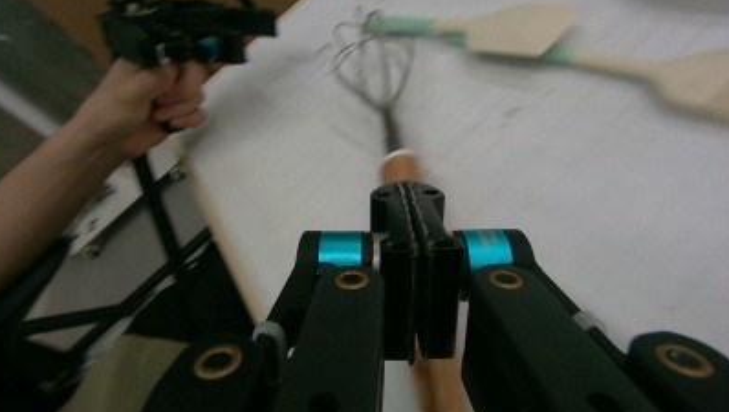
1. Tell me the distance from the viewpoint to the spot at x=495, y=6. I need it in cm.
roughly 27.6 centimeters
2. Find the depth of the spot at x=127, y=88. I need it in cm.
roughly 32.2 centimeters
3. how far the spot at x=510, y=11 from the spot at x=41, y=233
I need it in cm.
roughly 44.5 centimeters
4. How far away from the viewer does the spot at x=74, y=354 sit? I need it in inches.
roughly 59.7 inches
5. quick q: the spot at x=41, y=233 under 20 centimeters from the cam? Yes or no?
no
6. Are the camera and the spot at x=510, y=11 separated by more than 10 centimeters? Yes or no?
yes
